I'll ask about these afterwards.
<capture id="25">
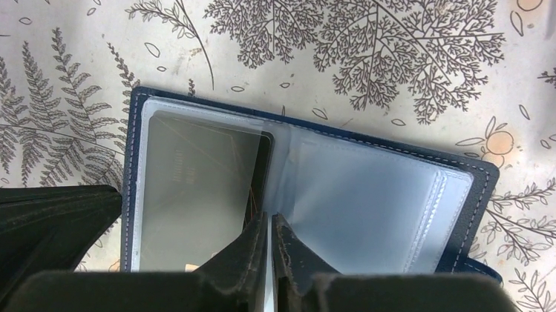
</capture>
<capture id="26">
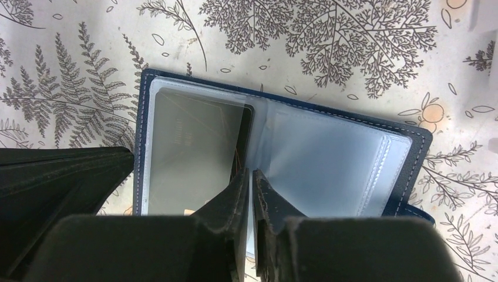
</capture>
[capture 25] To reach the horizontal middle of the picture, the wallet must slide left.
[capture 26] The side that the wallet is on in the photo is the right.
